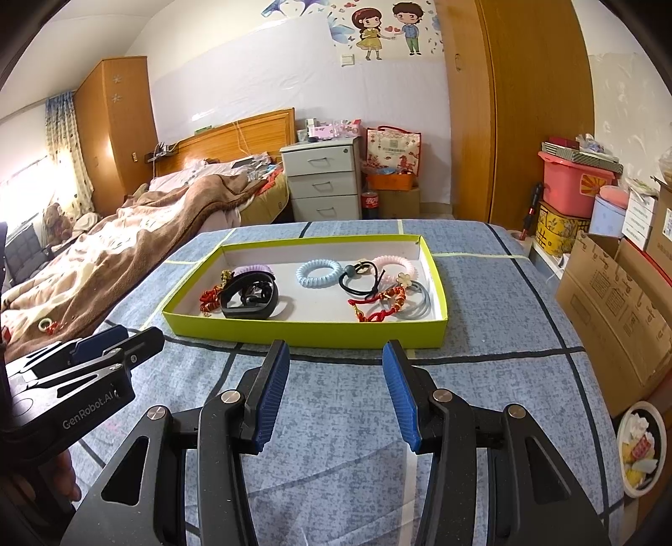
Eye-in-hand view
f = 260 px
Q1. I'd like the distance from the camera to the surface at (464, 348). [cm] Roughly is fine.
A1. 19

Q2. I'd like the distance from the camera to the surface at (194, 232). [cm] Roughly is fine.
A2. 73

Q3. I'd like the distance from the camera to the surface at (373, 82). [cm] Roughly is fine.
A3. 131

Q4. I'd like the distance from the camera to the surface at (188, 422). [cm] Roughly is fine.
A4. 7

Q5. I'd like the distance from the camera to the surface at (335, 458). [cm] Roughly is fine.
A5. 14

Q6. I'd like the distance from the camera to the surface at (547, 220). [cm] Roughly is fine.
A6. 72

